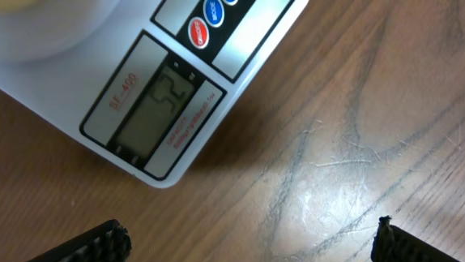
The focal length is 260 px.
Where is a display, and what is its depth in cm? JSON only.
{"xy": [157, 110], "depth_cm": 15.1}
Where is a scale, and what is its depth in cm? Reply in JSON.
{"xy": [137, 92], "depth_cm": 14.7}
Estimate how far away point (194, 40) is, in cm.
14.5
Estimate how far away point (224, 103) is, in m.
0.15
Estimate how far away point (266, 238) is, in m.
0.18
